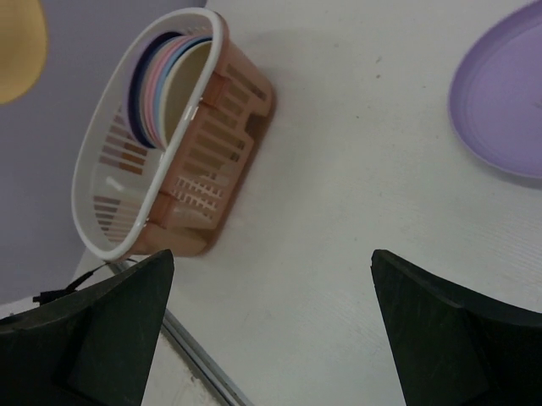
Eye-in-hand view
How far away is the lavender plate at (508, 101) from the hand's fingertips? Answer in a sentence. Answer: I estimate 13.5 inches.
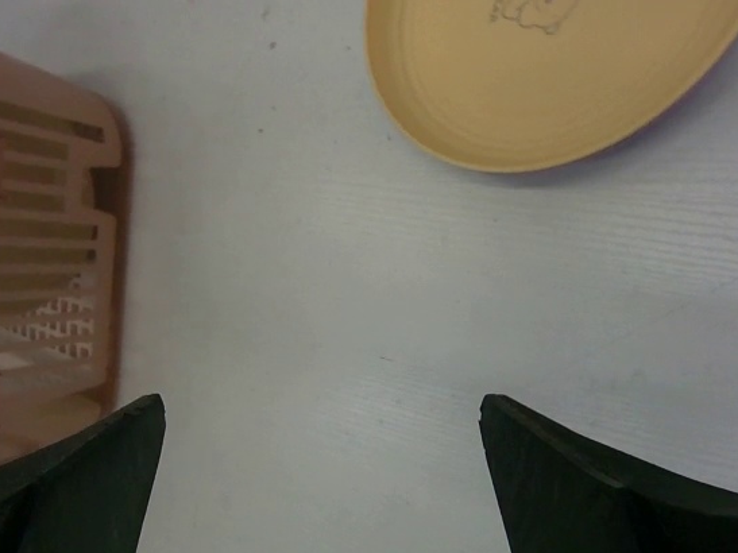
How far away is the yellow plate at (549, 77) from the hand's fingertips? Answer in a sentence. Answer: I estimate 9.2 inches.
